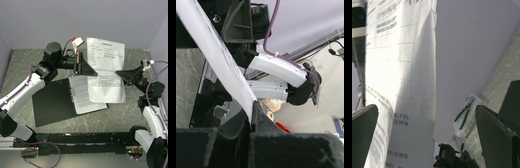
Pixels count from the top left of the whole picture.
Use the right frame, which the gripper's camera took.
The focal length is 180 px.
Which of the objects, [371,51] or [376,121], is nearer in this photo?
[376,121]

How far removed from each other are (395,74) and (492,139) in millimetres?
79

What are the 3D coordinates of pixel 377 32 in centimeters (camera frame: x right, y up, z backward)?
(-6.2, 5.5, -18.9)

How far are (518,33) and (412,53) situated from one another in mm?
876

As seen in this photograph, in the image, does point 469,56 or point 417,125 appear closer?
point 417,125

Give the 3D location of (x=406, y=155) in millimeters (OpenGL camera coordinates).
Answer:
(-20, -48, -119)

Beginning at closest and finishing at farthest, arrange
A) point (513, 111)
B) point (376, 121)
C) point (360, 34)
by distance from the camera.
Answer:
point (376, 121)
point (360, 34)
point (513, 111)

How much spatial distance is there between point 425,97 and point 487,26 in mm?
879

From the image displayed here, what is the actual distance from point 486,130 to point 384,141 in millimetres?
75

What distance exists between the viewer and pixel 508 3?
2.935 ft

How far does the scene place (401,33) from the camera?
129 millimetres

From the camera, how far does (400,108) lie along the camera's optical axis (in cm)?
12.2

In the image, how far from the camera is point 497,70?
880mm

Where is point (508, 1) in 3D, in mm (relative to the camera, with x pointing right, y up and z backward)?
(364, 412, -894)

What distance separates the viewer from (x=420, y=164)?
117mm

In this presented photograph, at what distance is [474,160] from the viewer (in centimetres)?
67.6

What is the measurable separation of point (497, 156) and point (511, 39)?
0.914 meters

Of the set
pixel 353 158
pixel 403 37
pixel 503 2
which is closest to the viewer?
pixel 353 158

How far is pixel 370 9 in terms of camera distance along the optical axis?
0.719 feet

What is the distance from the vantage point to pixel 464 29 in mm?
889

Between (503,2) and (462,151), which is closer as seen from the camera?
(462,151)

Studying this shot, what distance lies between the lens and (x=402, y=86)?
0.400 ft

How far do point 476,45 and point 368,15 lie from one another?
748 millimetres
